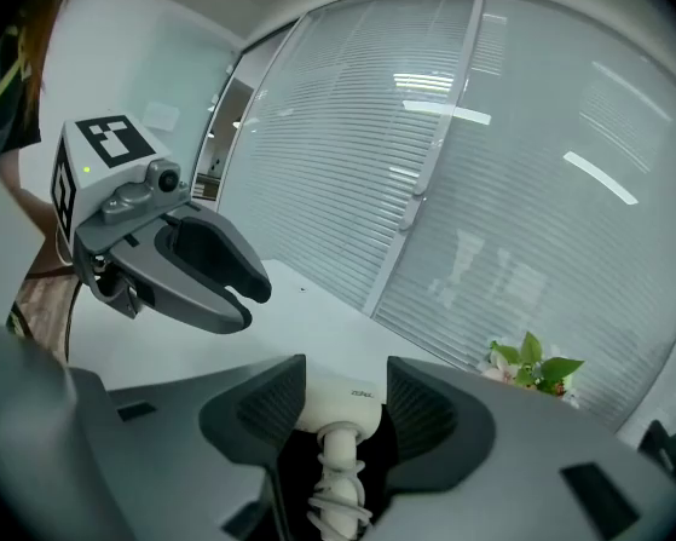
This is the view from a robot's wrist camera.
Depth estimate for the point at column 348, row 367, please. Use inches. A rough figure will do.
13 in
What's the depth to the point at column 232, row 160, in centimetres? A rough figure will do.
91 cm
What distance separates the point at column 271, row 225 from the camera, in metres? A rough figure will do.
0.74 m
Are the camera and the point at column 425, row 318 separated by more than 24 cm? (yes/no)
yes
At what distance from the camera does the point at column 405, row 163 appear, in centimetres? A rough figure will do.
44 cm
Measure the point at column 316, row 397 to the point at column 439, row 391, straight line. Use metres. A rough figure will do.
0.16 m
